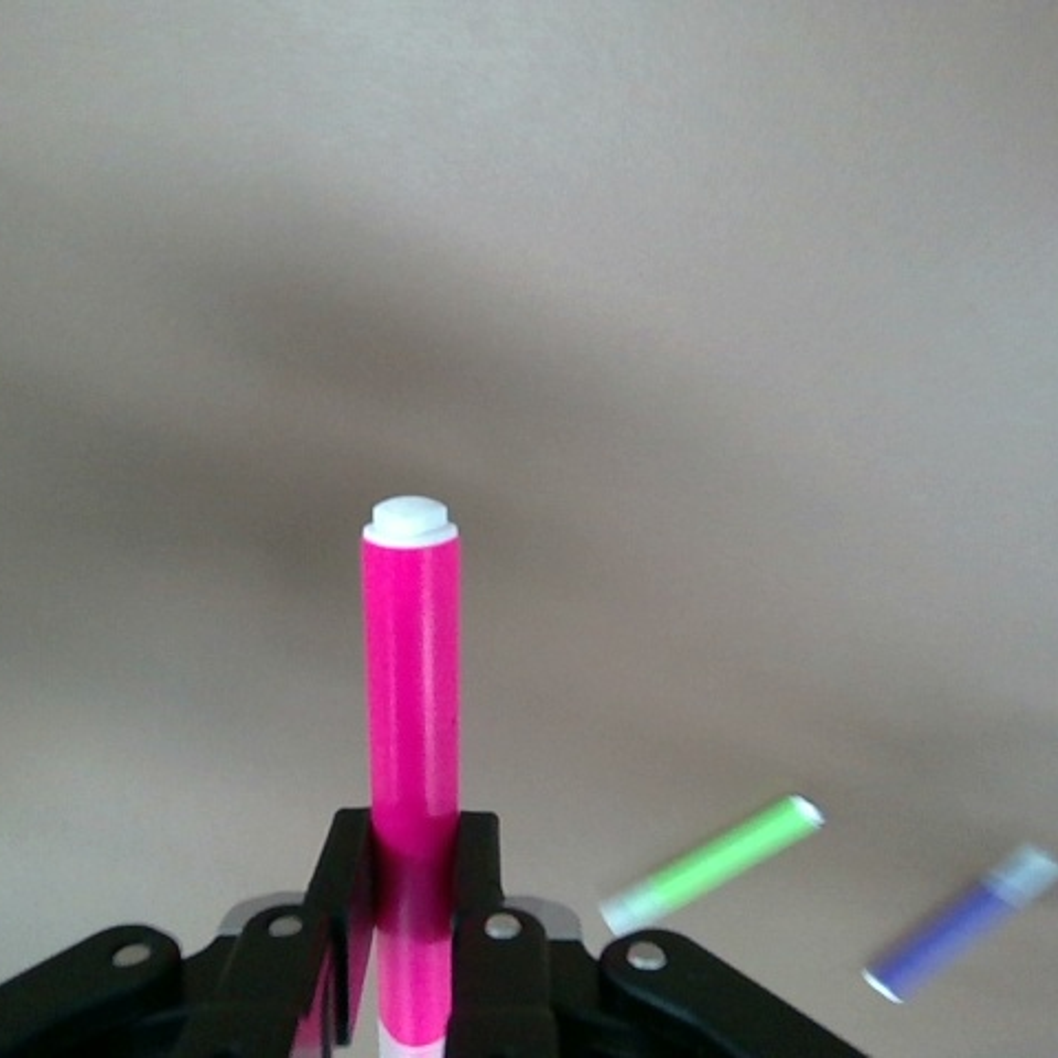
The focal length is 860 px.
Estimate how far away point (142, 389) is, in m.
0.332
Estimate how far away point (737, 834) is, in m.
0.461
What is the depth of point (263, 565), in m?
0.372
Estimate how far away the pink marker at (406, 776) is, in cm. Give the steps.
Physical size ~ 1.5 cm
Opposite edges: (371, 776), (459, 776)
Apparent size = 459 - 371 = 88 px
Depth = focal length * physical size / apparent size = 860 * 1.5 / 88 = 14.7 cm
